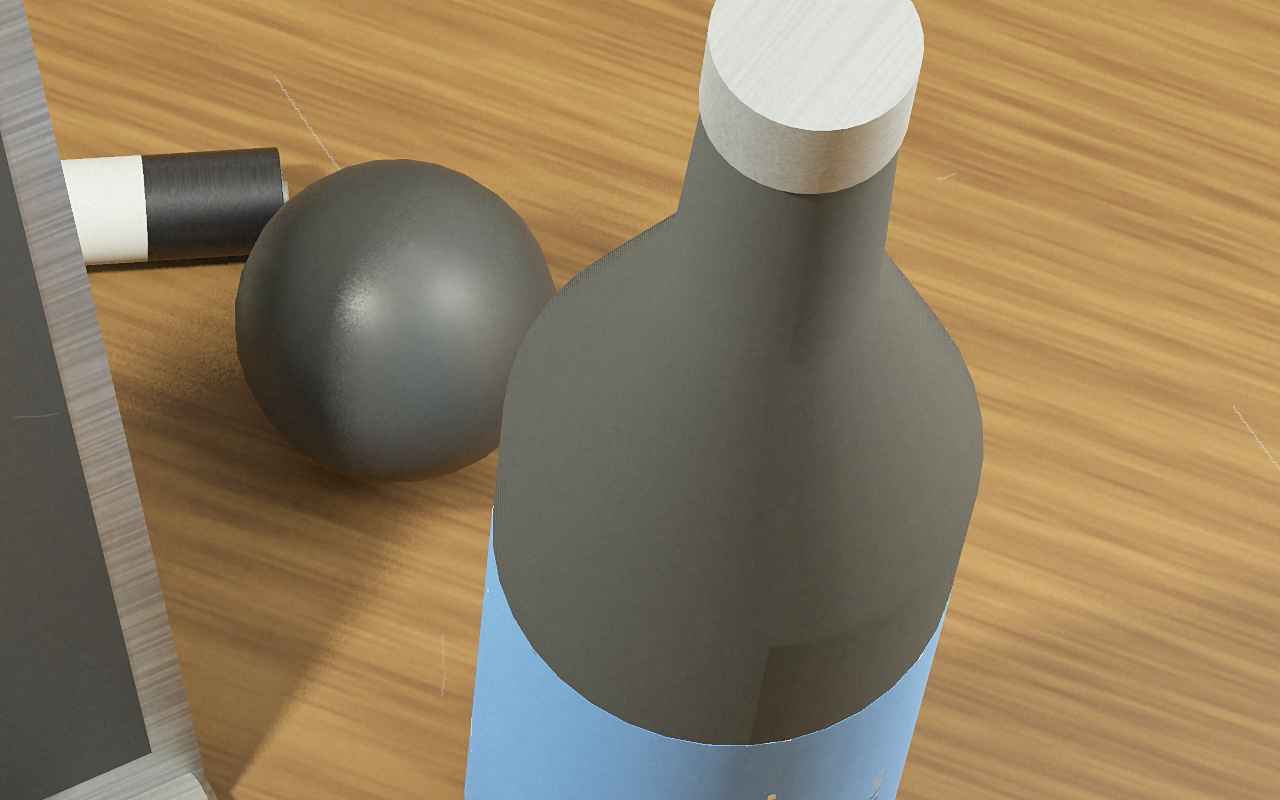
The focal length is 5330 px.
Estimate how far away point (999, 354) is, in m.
1.062
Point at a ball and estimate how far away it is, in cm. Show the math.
Position in the image: (389, 318)
Edges: (329, 467), (442, 166)
Size in the image = sqrt((442 - 329)**2 + (467 - 166)**2) = 322 px
Real size ~ 6.1 cm
Depth = focal length * real size / size in the image = 5330 * 6.1 / 322 = 101.0 cm
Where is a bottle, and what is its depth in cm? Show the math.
Position in the image: (735, 458)
Edges: (508, 382), (982, 429)
Size in the image = sqrt((982 - 508)**2 + (429 - 382)**2) = 476 px
Real size ~ 7.5 cm
Depth = focal length * real size / size in the image = 5330 * 7.5 / 476 = 84.0 cm
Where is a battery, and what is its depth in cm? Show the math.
Position in the image: (173, 203)
Edges: (173, 153), (180, 258)
Size in the image = sqrt((180 - 173)**2 + (258 - 153)**2) = 105 px
Real size ~ 2.1 cm
Depth = focal length * real size / size in the image = 5330 * 2.1 / 105 = 106.6 cm
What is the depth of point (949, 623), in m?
1.033
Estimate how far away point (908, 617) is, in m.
0.835
